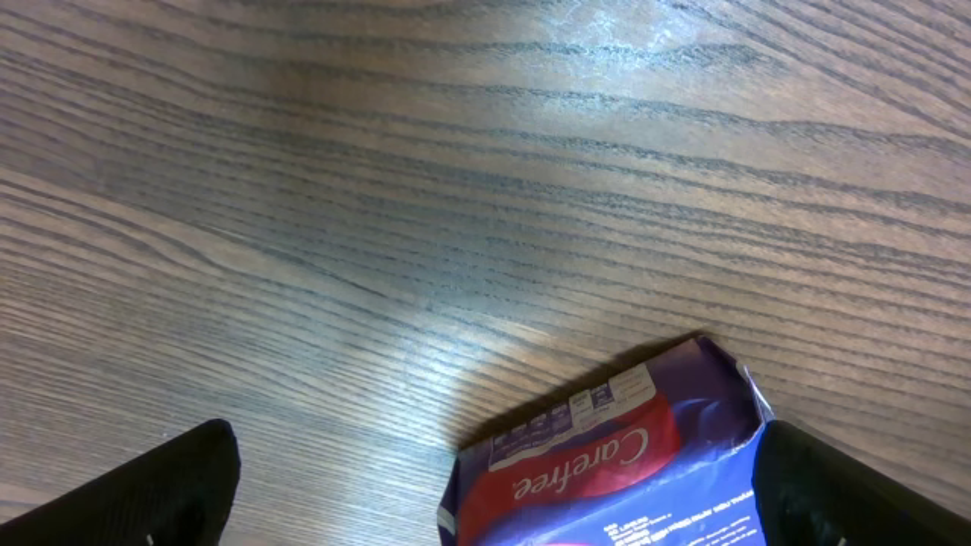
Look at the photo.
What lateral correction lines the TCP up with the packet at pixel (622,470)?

Right: 46 millimeters.

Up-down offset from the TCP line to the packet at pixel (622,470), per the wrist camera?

Down: 60 millimeters.

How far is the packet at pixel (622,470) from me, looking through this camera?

Approx. 166 millimeters.

